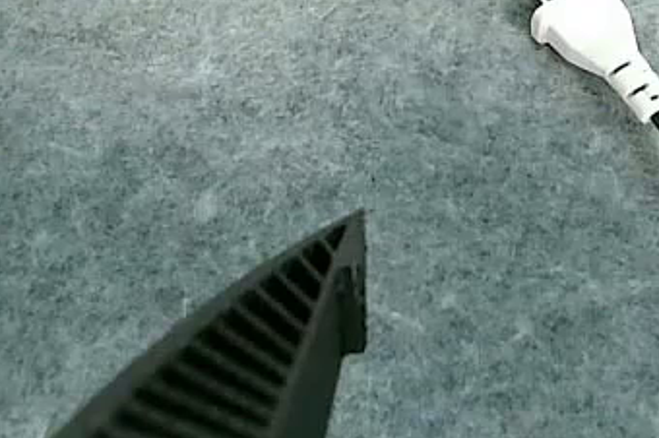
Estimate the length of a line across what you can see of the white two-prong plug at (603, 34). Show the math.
Real size ~ 1.9 cm
Opposite edges: (561, 55), (633, 21)
Apparent size = sqrt((633 - 561)**2 + (55 - 21)**2) = 80 px
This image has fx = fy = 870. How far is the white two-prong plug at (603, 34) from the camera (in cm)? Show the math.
Depth = focal length * real size / apparent size = 870 * 1.9 / 80 = 20.7 cm
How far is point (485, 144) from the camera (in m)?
0.217
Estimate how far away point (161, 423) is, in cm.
8.8
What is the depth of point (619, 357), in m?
0.198
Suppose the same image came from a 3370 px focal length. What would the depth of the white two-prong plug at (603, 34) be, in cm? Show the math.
Depth = focal length * real size / apparent size = 3370 * 1.9 / 80 = 80.0 cm
